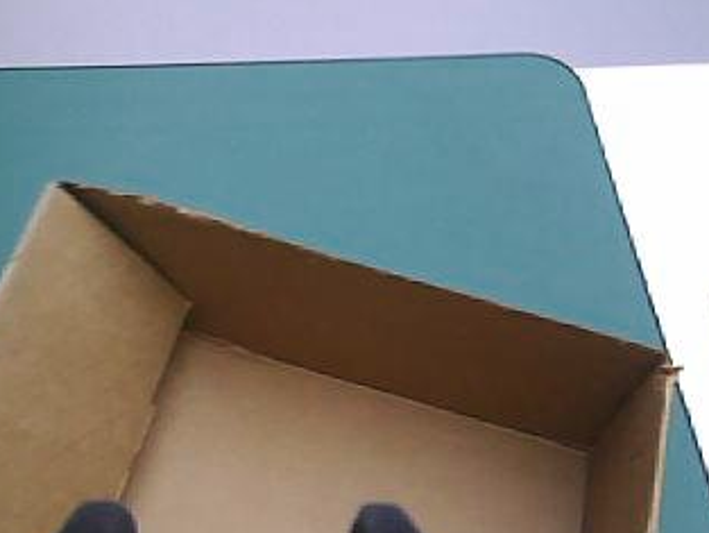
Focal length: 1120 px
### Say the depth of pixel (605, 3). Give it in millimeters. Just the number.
941

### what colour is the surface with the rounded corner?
it's a teal, blue-green colour.

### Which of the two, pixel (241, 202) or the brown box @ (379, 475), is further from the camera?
pixel (241, 202)

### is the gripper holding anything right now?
no, there's nothing between the two dark fingertips.

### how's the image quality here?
it's bright but a bit soft and low-res, with the white area on the right looking washed out.

